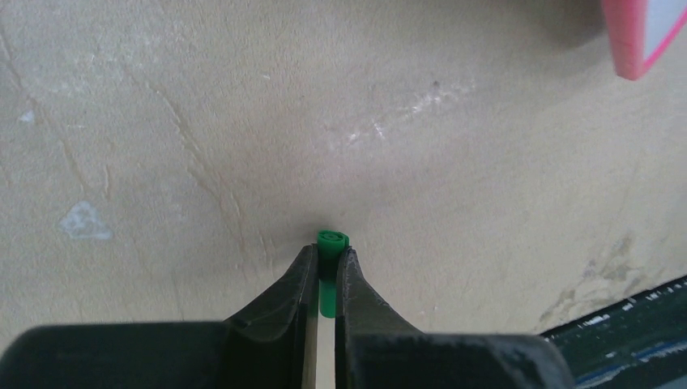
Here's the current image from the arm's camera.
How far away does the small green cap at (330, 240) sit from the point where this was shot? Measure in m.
about 0.141 meters

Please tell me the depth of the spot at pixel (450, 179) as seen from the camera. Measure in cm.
about 16.2 centimeters

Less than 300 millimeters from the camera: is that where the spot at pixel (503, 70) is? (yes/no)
yes

